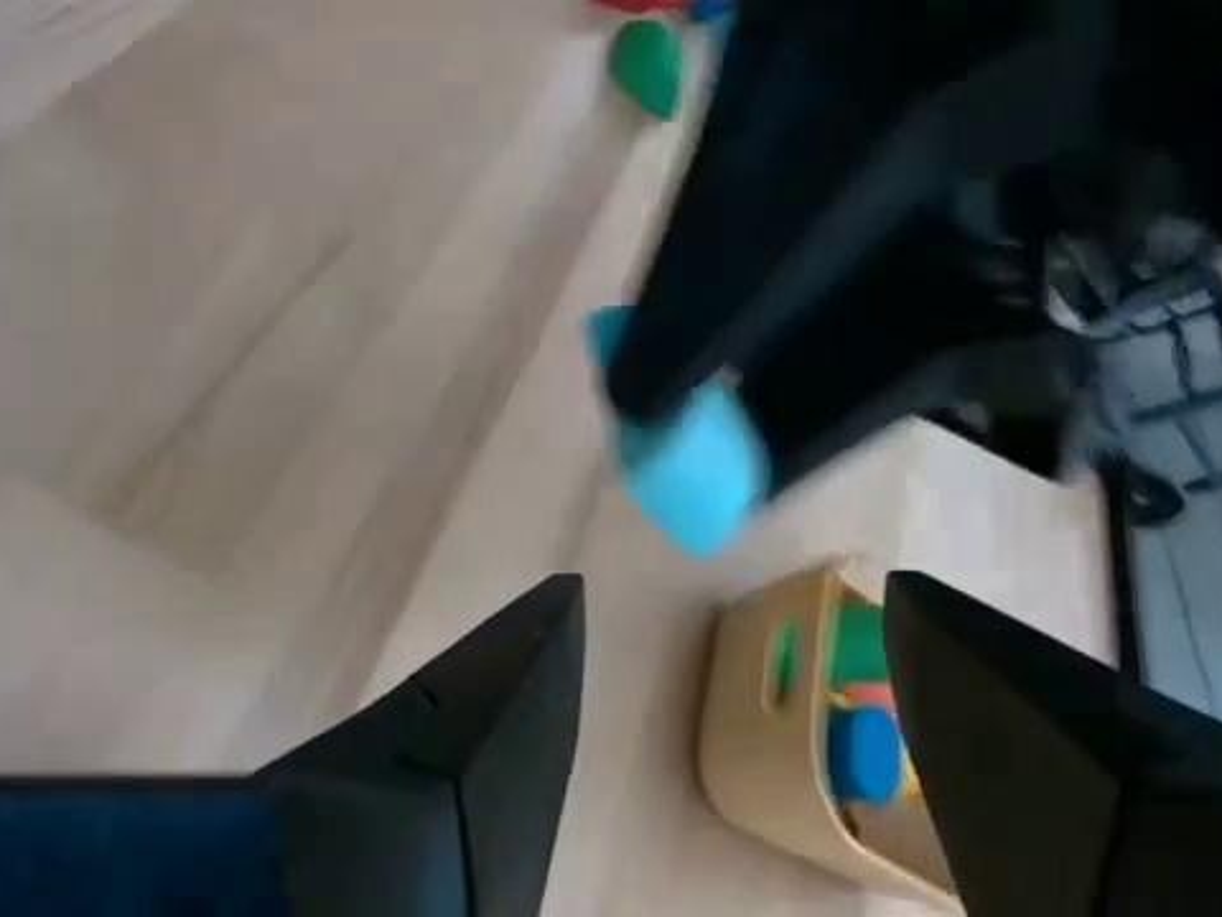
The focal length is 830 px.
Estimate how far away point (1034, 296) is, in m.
0.162
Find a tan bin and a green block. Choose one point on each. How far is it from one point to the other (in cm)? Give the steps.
Tan bin: pixel (762, 767), depth ≈ 25.9 cm
Green block: pixel (645, 62), depth ≈ 36.8 cm
Difference across the image ≈ 27.7 cm
Depth difference = 36.8 - 25.9 = 10.9 cm
Total distance = √(difference across the image² + depth difference²) = √(27.7² + 10.9²) = 29.8 cm
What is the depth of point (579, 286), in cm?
31.4
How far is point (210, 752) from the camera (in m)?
0.183
